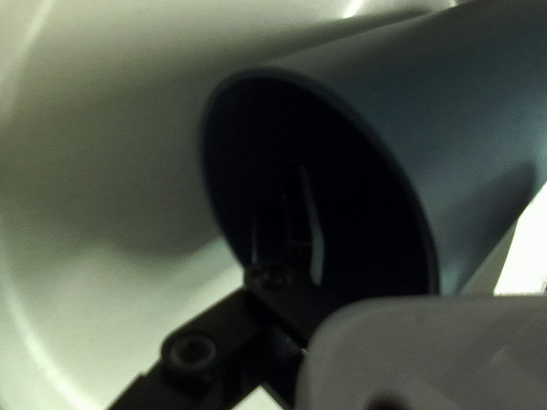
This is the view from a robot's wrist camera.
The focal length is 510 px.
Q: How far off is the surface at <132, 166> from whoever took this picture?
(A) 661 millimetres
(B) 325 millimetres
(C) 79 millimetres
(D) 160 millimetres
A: (D) 160 millimetres
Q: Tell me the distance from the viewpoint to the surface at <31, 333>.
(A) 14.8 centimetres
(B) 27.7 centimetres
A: (A) 14.8 centimetres
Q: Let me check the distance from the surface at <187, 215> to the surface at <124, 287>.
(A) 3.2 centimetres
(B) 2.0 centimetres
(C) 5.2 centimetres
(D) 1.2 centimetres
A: (A) 3.2 centimetres
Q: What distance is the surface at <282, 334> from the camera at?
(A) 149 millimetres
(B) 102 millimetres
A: (B) 102 millimetres
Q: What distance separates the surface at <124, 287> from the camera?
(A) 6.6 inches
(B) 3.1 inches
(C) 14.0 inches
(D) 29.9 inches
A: (A) 6.6 inches
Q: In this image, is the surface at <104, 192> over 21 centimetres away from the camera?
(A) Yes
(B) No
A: (B) No
